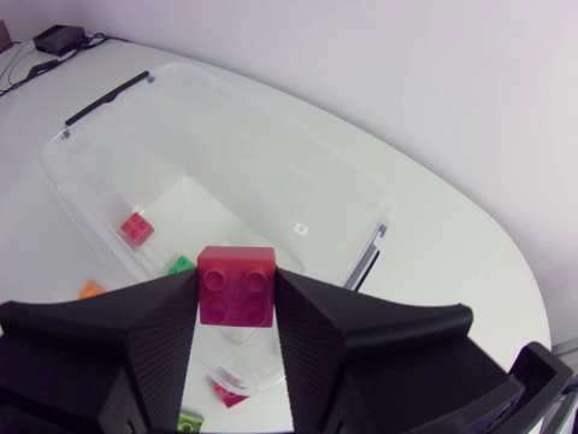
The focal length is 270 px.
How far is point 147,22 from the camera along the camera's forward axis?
506 millimetres

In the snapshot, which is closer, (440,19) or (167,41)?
(440,19)

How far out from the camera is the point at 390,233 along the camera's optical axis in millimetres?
413

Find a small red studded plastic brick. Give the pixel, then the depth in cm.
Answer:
(235, 287), 10.1 cm

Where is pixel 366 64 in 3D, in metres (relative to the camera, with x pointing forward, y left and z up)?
(0.418, -0.148, 0.262)

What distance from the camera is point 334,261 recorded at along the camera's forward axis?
0.309m

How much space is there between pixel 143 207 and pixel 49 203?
0.582 feet

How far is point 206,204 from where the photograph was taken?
375 mm

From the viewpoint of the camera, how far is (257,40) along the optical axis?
1.530 ft

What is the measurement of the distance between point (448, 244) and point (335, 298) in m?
0.455

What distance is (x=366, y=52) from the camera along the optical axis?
1.310 ft

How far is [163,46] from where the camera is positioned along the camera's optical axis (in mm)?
562

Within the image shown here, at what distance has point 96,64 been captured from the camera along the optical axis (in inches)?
19.86

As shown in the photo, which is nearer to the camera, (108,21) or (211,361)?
(211,361)

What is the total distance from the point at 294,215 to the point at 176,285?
23.4cm

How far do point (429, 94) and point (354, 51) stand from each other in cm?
15.1

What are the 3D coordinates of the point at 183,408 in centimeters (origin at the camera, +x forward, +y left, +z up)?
(24.4, 10.9, -22.5)
